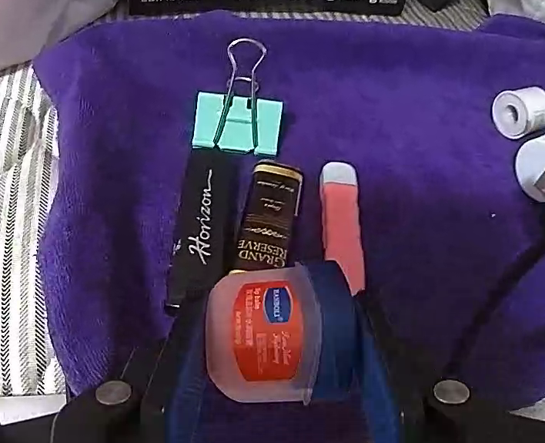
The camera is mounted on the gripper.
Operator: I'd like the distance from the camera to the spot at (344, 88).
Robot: 264 mm.
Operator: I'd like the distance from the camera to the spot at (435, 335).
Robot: 188 mm.
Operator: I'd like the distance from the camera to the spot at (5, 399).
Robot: 150 mm.
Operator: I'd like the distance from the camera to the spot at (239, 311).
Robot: 108 mm.
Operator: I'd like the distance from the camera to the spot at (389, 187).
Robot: 230 mm.
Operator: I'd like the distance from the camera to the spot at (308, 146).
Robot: 237 mm.
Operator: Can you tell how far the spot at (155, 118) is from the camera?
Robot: 226 mm.
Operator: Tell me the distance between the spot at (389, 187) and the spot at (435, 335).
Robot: 78 mm.
